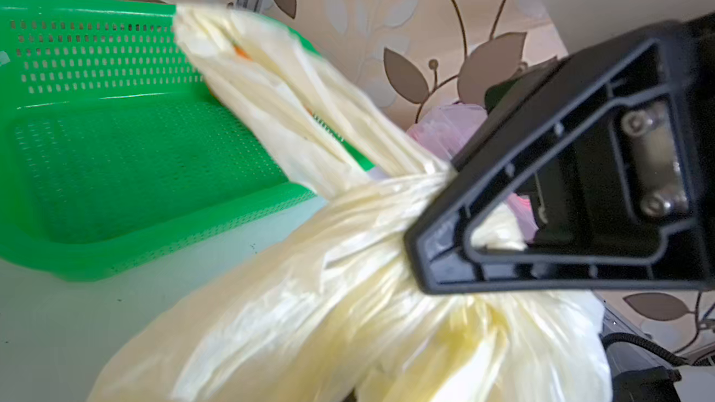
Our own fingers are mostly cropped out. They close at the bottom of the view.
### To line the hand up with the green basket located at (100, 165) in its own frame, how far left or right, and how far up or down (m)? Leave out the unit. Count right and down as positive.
(-0.265, 0.063)

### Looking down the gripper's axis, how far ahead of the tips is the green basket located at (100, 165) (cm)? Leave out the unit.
27.4

